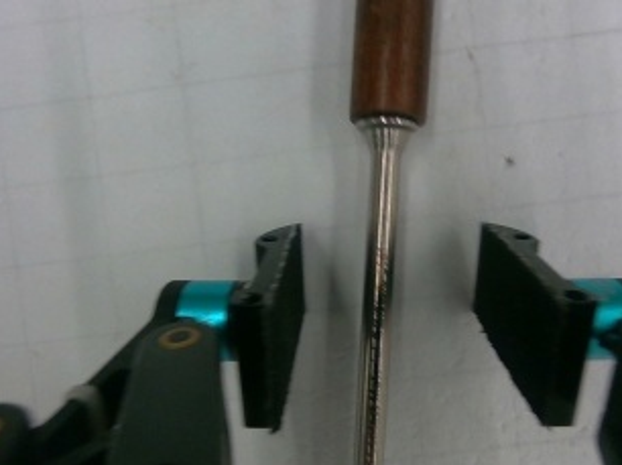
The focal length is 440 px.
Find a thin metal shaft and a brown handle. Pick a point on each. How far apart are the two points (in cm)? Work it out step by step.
Thin metal shaft: at (385, 130), depth: about 9.6 cm
Brown handle: at (395, 21), depth: about 9.1 cm
Gap across the image: about 2.2 cm
Depth gap = 9.6 - 9.1 = 0.5 cm
Total distance = sqrt(gap across the image^2 + depth gap^2) = sqrt(2.2^2 + 0.5^2) = 2.3 cm
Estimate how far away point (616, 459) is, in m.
0.065
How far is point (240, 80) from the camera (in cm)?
10.3
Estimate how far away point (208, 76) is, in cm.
10.3
